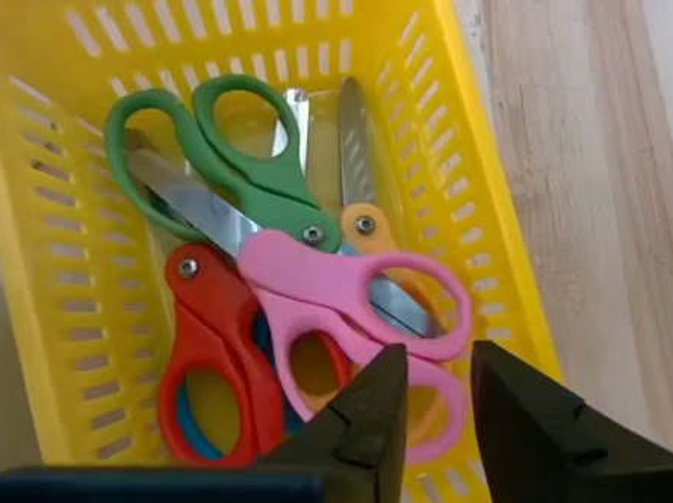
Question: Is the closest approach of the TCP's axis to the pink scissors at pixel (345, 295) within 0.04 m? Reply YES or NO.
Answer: YES

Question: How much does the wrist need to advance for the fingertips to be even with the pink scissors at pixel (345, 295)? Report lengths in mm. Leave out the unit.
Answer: 28

